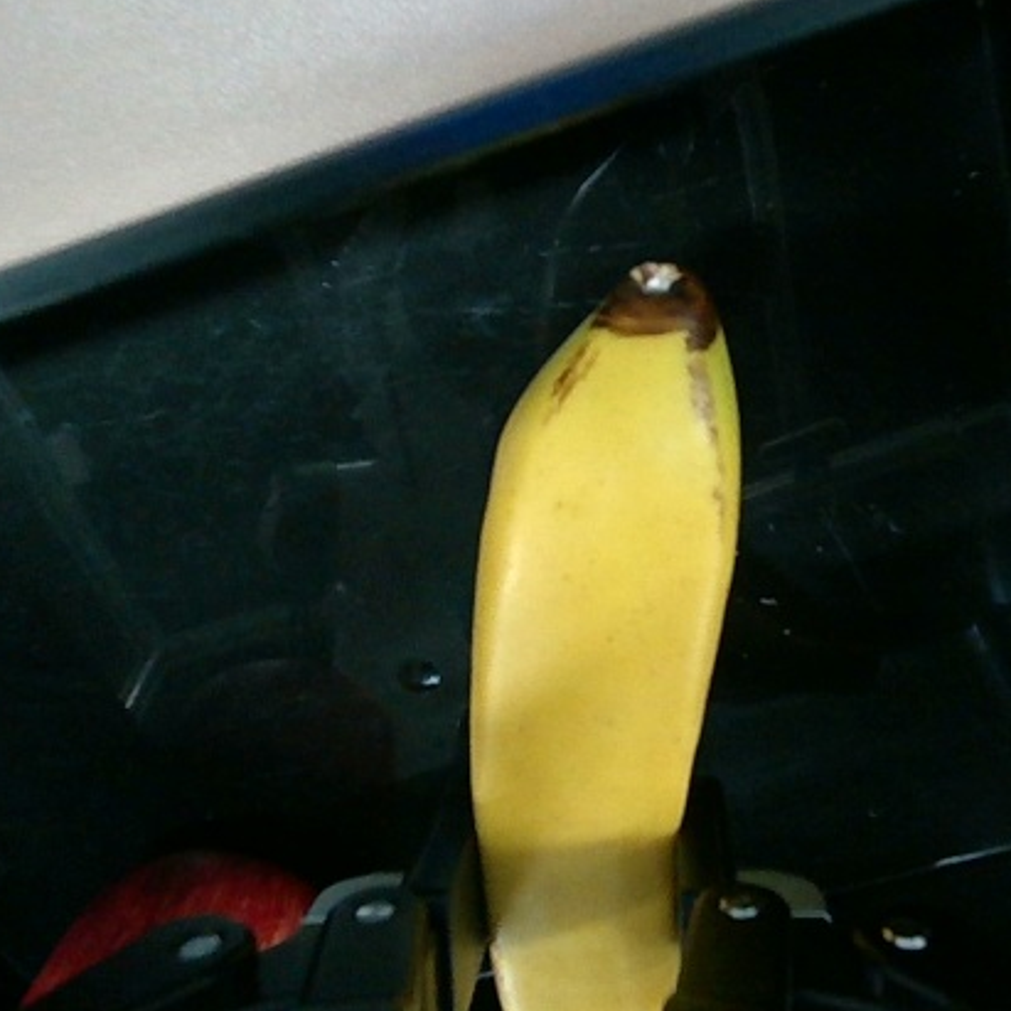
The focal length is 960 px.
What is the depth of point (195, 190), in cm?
17.0
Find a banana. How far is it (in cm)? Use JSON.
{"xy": [613, 512], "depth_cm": 12.1}
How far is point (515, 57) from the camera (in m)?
0.162
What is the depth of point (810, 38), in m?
0.154
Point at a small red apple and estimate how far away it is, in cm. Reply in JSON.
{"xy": [175, 886], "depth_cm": 22.4}
